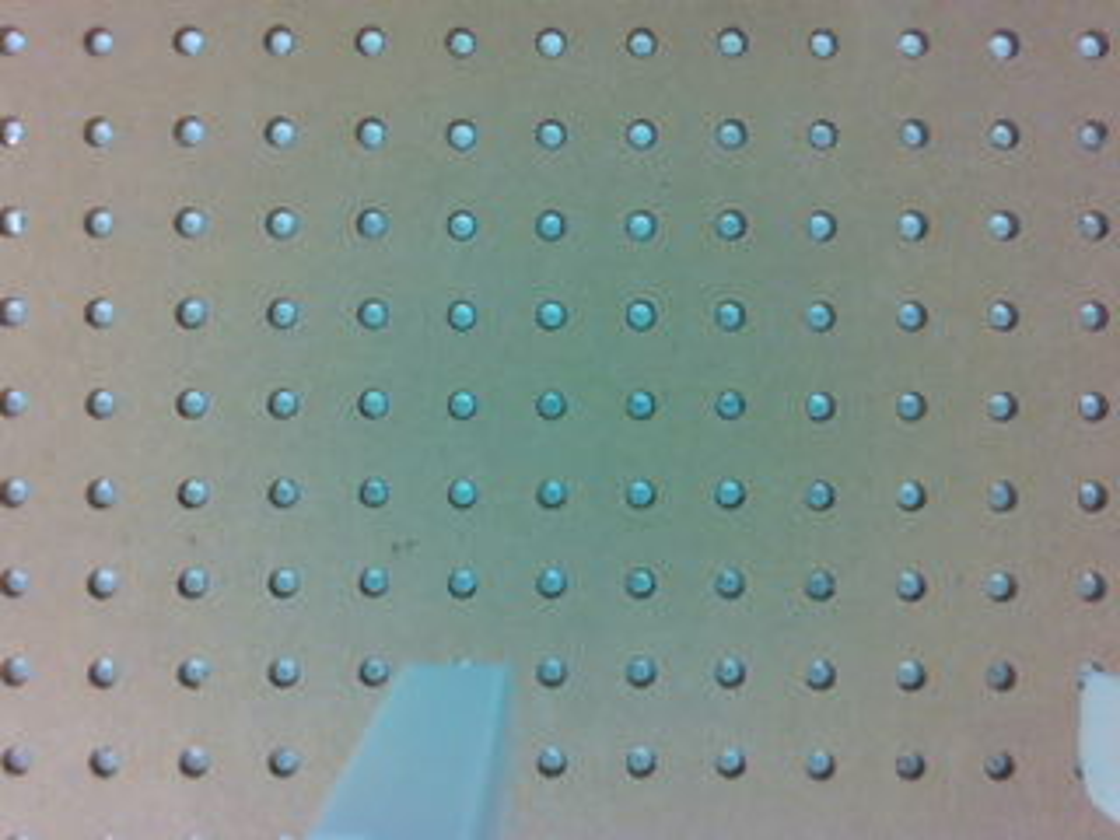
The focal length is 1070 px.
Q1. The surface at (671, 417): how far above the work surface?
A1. 0.0 centimetres

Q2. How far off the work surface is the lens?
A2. 30.5 centimetres

